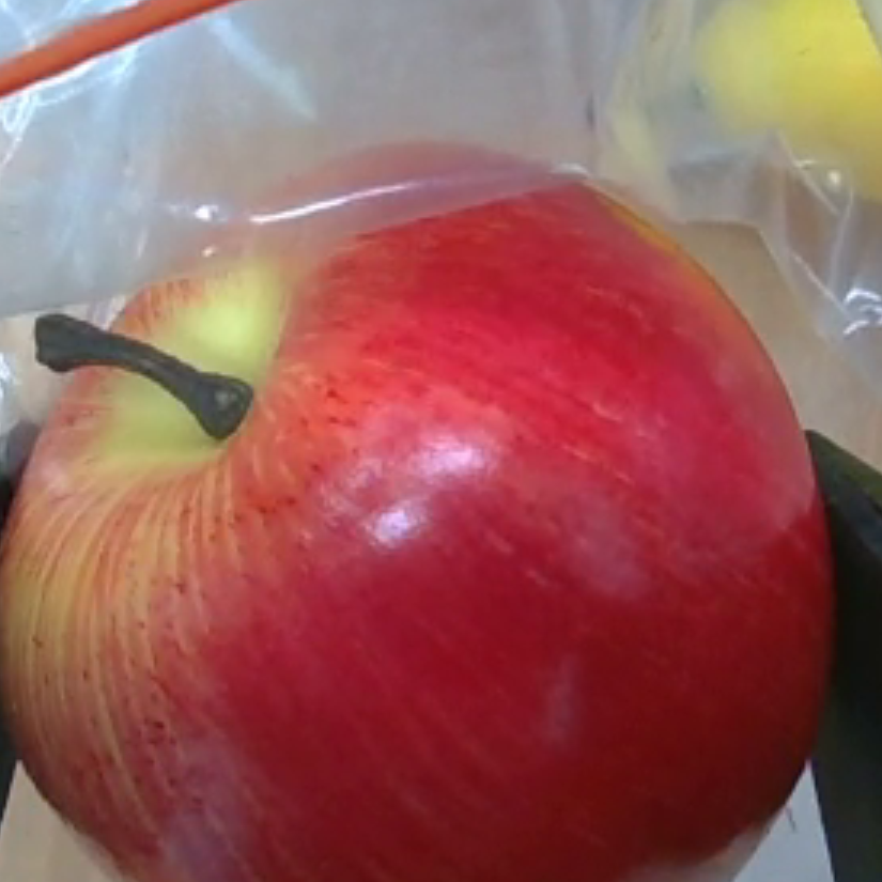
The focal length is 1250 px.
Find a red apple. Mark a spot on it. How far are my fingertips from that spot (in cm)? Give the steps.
Where the fingertips would meet: at (420, 464), depth: about 14.9 cm
Red apple: at (415, 675), depth: about 9.1 cm
Forward = object depth - fingertip depth = 9.1 - 14.9 = -5.8 cm
Right of the fingertips: about 0.2 cm
Down from the fingertips: about 0.8 cm
Straight-line distance = sqrt(forward^2 + right^2 + down^2) = sqrt((-5.8)^2 + 0.2^2 + 0.8^2) = 5.9 cm
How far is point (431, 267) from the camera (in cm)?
10.6
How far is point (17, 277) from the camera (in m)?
0.201
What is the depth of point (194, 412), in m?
0.110
